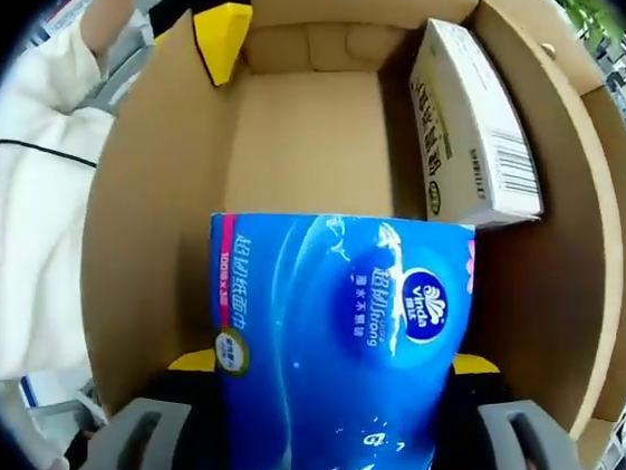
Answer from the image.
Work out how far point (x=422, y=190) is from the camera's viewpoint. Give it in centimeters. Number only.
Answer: 12.4
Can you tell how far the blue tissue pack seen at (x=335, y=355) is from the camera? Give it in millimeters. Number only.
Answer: 61
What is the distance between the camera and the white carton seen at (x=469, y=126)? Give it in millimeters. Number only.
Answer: 70
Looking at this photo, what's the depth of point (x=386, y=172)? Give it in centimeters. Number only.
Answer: 12.7
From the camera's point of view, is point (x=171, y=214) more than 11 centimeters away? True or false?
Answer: False.
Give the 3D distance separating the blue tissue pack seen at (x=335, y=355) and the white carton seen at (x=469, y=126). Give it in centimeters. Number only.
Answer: 9.6
